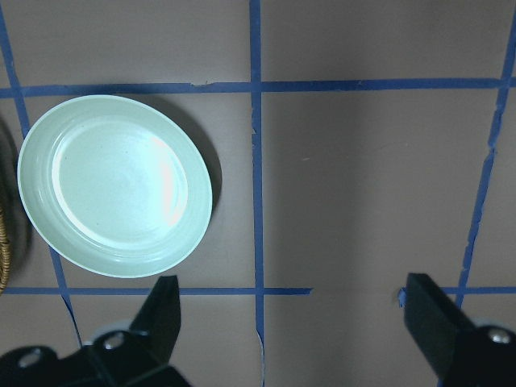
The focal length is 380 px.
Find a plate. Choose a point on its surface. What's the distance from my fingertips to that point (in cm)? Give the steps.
Where the fingertips would meet: at (291, 284), depth ≈ 15.9 cm
Plate: at (115, 185), depth ≈ 39.8 cm
Ahead = object depth − fingertip depth = 39.8 − 15.9 = 23.9 cm
Right of the fingertips ≈ -16.9 cm
Down from the fingertips ≈ -4.6 cm
Straight-line distance = √(ahead² + right² + down²) = √(23.9² + (-16.9)² + (-4.6)²) = 29.6 cm
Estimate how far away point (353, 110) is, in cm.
37.0
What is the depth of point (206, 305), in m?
0.458
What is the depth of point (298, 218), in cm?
41.3
